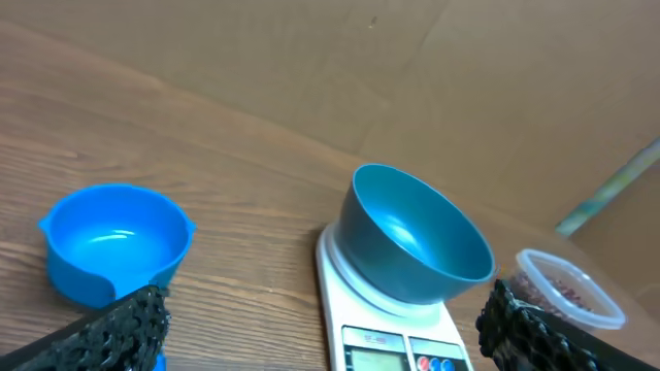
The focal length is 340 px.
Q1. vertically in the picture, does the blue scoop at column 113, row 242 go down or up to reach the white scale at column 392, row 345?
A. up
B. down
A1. B. down

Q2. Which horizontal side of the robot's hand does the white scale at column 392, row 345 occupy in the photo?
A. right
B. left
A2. A. right

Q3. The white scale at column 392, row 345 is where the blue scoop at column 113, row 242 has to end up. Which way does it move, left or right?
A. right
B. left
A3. A. right

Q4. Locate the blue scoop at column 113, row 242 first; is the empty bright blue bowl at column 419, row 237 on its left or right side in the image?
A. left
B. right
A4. B. right

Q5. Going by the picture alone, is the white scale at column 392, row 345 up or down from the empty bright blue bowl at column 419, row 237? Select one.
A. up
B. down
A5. B. down

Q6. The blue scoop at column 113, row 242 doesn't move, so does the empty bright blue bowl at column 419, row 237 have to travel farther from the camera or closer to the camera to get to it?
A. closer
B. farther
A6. A. closer

